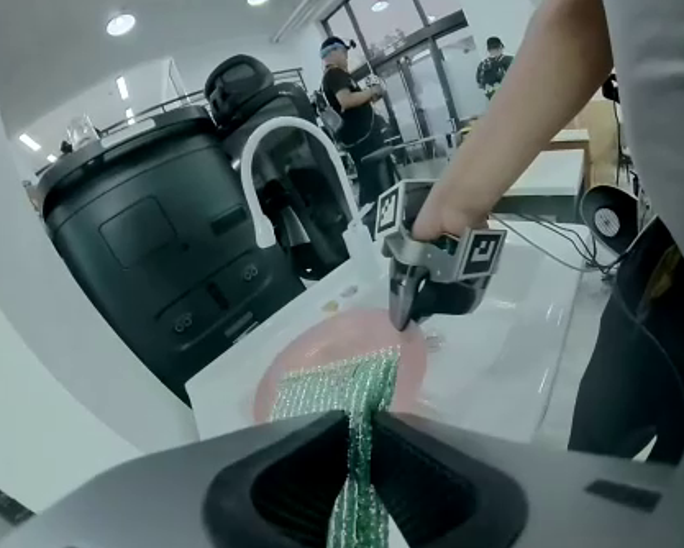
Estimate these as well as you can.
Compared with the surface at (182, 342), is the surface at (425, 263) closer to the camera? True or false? True.
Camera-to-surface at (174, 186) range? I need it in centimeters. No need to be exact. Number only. 56
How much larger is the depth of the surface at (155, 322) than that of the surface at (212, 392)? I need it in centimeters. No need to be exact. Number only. 15
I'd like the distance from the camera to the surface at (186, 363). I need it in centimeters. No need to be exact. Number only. 59
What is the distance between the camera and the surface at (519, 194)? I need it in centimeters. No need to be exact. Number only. 73
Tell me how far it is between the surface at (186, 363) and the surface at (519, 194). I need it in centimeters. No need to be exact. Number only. 117
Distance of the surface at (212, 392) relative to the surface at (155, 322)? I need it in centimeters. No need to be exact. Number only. 30
